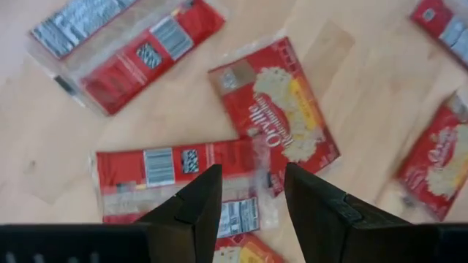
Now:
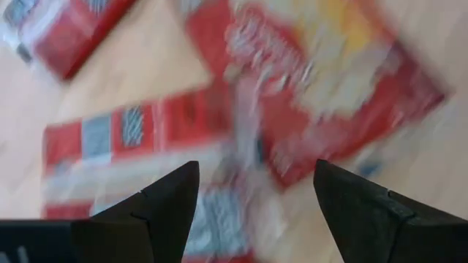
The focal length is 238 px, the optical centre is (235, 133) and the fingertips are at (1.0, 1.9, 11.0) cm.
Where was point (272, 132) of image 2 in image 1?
[273, 170]
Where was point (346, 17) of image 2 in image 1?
[309, 110]
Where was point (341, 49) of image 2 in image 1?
[305, 127]
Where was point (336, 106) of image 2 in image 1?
[301, 156]
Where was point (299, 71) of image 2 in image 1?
[286, 136]
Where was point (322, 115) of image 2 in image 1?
[294, 160]
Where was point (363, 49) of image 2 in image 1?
[314, 128]
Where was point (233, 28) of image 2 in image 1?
[254, 106]
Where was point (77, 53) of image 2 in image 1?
[124, 94]
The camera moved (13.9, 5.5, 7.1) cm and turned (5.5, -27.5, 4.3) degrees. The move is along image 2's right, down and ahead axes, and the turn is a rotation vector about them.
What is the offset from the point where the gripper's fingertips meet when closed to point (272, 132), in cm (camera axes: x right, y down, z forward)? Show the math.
In image 1: (273, 170)
Lens distortion: small
Without the rotation = (273, 170) rotated by (-5.5, 27.5, -4.3) degrees = (419, 197)
Parallax in x = 419 − 272 = 147 px
Pixels from centre = 419 − 235 = 184 px
Depth = (focal length × move right − pixels from centre × move ahead) / parallax = (238 × 13.9 − 184 × 7.1) / 147 = (3308.2 − 1306.4) / 147 = 2001.8 / 147 = 13.6 cm
Right of the camera = (x − centre x) × depth / focal length = (272 − 235) × 13.6 / 238 = 2.1 cm
Down from the camera = (y − centre y) × depth / focal length = (132 − 133) × 13.6 / 238 = -0.1 cm
From the fingertips = (right, down, depth) − fingertips = (2.1, -0.1, 13.6) − (1.0, 1.9, 11.0) = (1.1, -2.0, 2.6) cm
Between the fingers? no
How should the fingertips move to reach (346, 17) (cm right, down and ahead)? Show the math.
In image 1: (309, 110)
Lens distortion: small
Without the rotation = (309, 110) rotated by (-5.5, 27.5, -4.3) degrees = (468, 117)
Parallax in x = 468 − 346 = 122 px
Pixels from centre = 468 − 235 = 233 px
Depth = (focal length × move right − pixels from centre × move ahead) / parallax = (238 × 13.9 − 233 × 7.1) / 122 = (3308.2 − 1654.3) / 122 = 1653.9 / 122 = 13.6 cm
Right of the camera = (x − centre x) × depth / focal length = (346 − 235) × 13.6 / 238 = 6.3 cm
Down from the camera = (y − centre y) × depth / focal length = (17 − 133) × 13.6 / 238 = -6.6 cm
From the fingertips = (right, down, depth) − fingertips = (6.3, -6.6, 13.6) − (1.0, 1.9, 11.0) = (5.3, -8.5, 2.6) cm
Between the fingers? no
